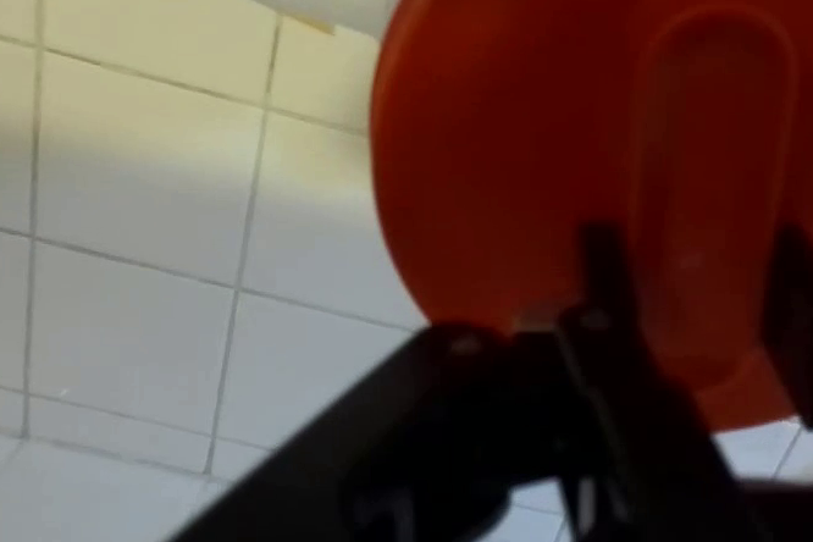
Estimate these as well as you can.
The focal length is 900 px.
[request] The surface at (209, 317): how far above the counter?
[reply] 0.0 cm
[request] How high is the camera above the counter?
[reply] 40.9 cm
